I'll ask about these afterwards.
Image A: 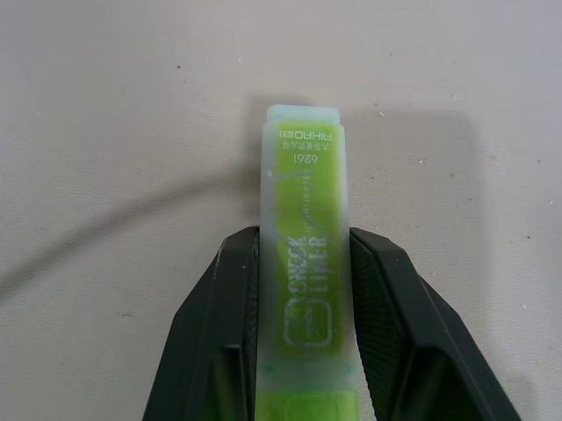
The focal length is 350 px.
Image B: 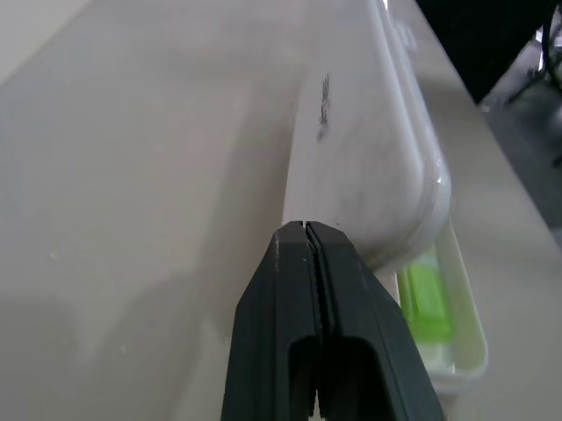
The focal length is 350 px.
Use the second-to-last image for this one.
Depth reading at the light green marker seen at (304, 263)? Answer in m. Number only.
0.088
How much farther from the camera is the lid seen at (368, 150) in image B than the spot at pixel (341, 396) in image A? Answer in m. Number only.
0.027
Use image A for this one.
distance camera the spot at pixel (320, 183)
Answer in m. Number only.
0.097
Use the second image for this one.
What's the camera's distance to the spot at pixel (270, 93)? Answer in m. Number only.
0.276
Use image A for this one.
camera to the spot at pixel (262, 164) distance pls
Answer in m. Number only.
0.102
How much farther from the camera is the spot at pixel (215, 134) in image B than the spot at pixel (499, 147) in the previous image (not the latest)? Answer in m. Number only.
0.109
